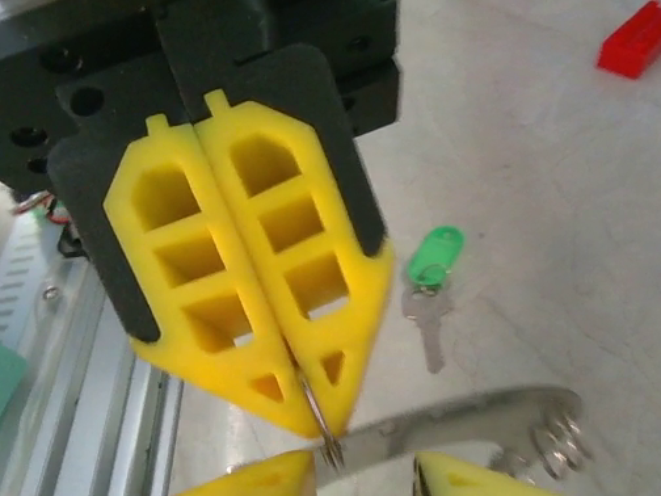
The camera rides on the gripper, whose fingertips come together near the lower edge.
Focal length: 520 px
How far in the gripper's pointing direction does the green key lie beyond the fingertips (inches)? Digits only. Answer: 8.1
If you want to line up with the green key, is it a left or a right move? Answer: right
